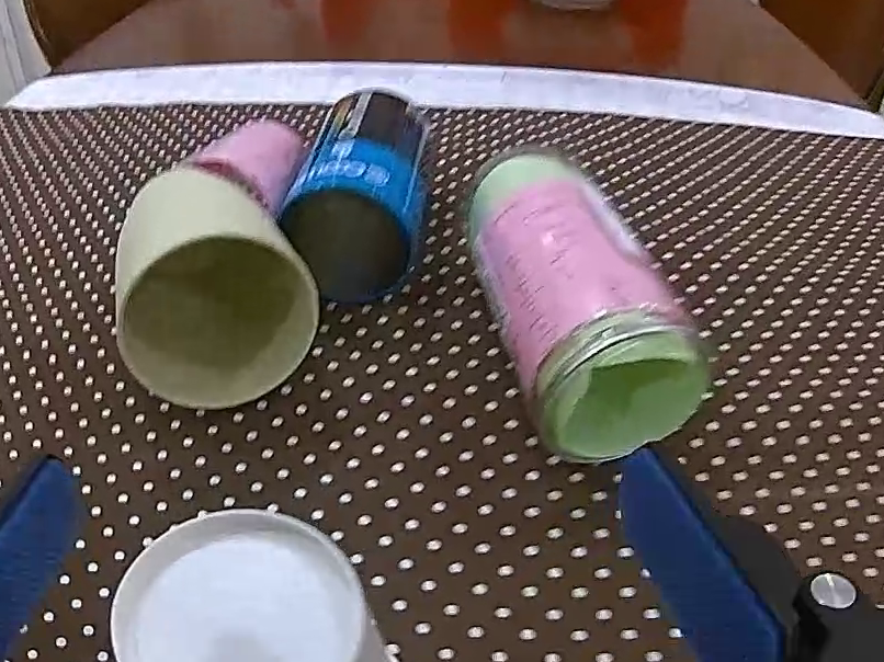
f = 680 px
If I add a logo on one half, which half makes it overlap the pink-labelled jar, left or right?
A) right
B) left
A) right

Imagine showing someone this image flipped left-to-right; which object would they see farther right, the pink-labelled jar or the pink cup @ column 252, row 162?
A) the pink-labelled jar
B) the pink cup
B) the pink cup

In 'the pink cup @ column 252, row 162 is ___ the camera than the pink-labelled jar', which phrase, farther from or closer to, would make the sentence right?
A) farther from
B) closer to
A) farther from

